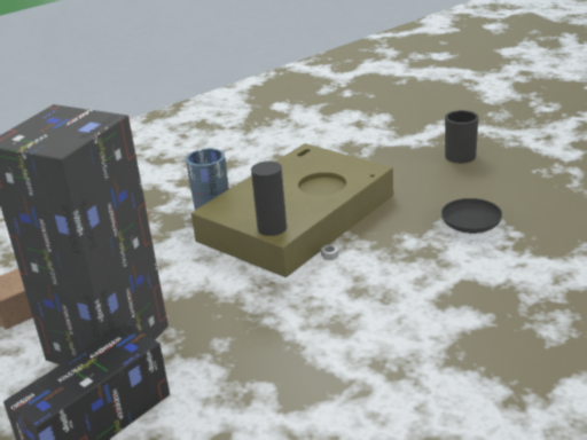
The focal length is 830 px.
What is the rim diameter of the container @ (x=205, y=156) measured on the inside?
About 38 millimeters.
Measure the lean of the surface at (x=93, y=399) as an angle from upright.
About 0°.
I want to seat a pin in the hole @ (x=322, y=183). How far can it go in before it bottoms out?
About 7 millimeters.
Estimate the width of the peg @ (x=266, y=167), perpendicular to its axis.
About 30 millimeters.
